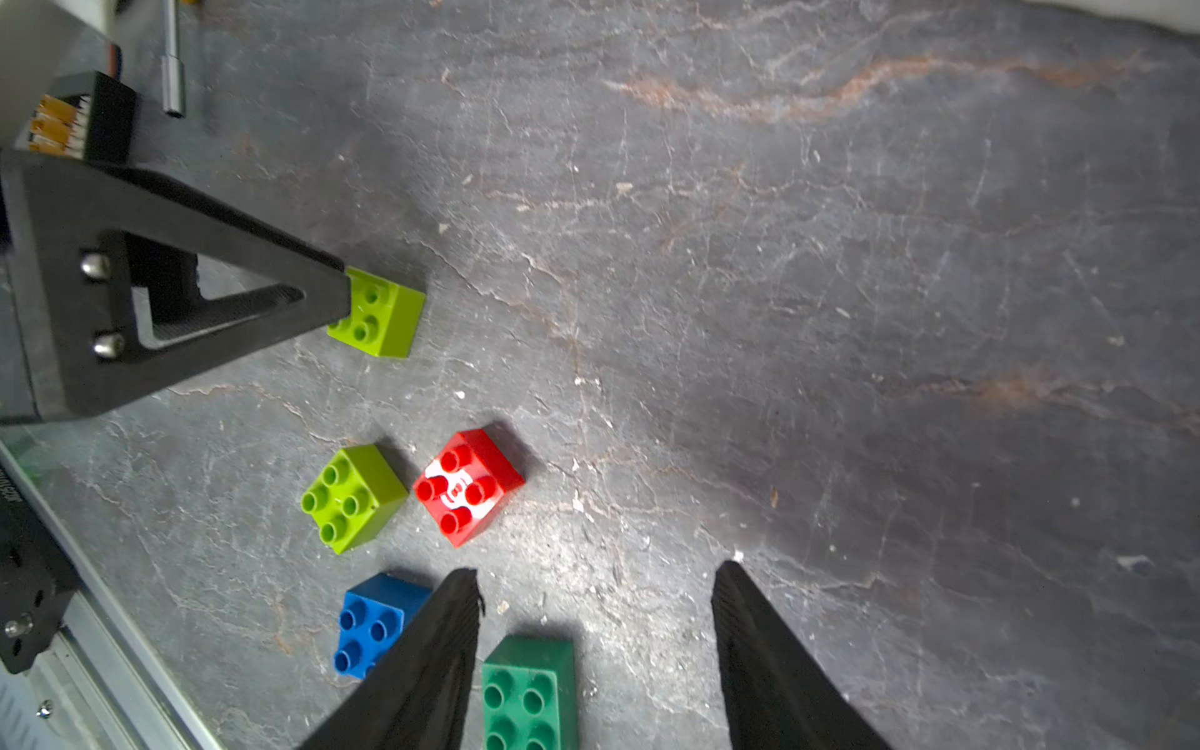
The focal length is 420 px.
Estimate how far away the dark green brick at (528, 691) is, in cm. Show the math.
True size: about 3.6 cm
Edge pixels: (482, 693), (577, 690)
Size in pixels = sqrt((577 - 482)^2 + (693 - 690)^2) = 95 px
Distance from the camera = focal length * true size / size in pixels = 420 * 3.6 / 95 = 15.9 cm
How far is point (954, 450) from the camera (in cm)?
14.1
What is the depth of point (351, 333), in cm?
18.7
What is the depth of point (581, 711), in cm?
17.1
